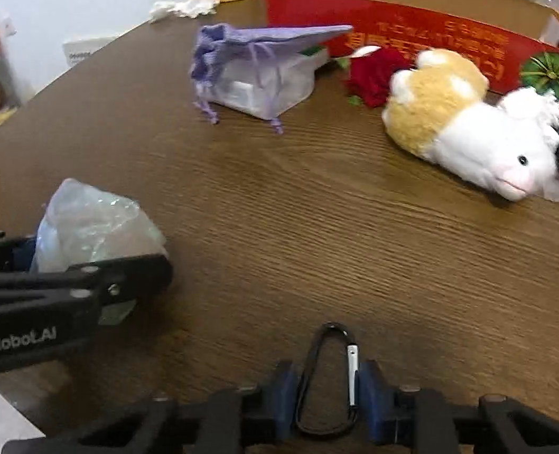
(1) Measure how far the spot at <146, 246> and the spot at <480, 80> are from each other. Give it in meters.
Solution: 0.248m.
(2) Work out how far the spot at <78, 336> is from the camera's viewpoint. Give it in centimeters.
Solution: 11.1cm.
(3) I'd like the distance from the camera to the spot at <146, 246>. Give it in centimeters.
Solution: 16.7cm.
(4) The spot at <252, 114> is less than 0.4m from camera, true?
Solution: Yes.
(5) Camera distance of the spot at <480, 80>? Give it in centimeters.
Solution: 24.8cm.
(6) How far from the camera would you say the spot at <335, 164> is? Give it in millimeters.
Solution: 264mm.
